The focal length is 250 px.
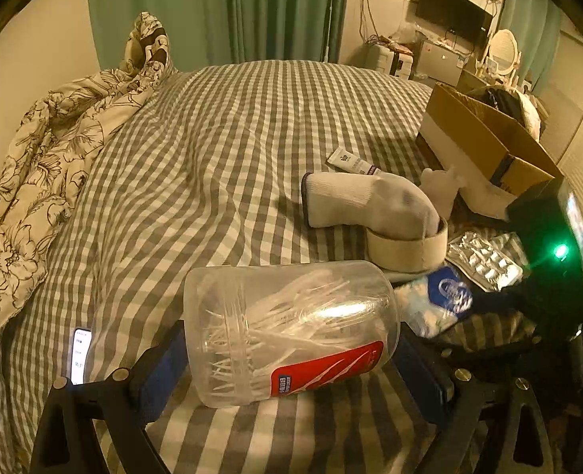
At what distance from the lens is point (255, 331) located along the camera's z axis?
86 millimetres

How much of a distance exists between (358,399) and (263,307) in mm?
79

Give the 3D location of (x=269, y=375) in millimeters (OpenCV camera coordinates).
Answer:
(-9, 53, 83)

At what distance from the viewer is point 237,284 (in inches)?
3.78

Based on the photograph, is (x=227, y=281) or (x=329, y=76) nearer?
(x=227, y=281)

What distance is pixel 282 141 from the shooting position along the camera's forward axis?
0.972ft

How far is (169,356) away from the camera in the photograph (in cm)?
7.7

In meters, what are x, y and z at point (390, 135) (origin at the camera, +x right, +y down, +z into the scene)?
(0.151, -0.159, 0.334)

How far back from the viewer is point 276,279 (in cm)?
10.1

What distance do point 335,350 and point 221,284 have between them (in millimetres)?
54

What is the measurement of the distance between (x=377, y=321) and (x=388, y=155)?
0.874 ft

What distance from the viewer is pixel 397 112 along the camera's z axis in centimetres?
38.1

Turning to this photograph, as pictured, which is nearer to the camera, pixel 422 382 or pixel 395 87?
pixel 422 382

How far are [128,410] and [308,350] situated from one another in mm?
70

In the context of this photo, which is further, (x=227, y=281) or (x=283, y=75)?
(x=283, y=75)

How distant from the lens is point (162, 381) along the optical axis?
0.07 meters

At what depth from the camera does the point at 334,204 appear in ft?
0.64
